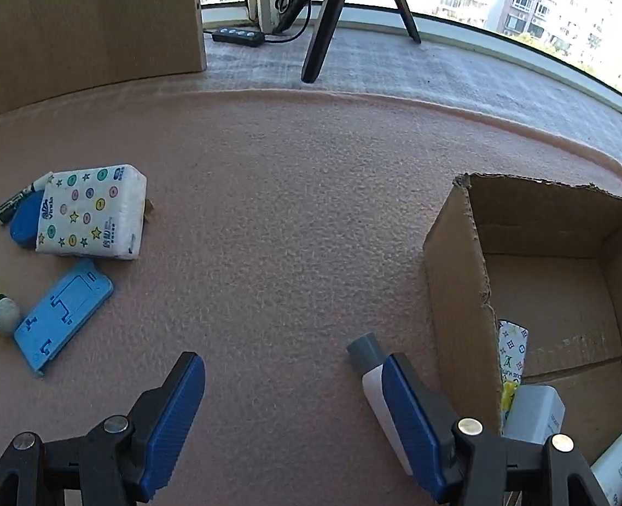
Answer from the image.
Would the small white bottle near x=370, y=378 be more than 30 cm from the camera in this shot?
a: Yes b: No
b
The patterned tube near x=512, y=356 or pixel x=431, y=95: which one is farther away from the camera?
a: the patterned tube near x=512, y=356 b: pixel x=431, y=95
b
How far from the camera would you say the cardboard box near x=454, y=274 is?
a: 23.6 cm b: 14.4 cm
b
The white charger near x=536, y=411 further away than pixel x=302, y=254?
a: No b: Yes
a
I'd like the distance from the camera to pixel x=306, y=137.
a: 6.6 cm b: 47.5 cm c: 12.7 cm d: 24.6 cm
d
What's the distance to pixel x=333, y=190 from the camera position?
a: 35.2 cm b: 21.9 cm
b
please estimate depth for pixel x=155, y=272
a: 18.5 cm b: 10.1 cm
a
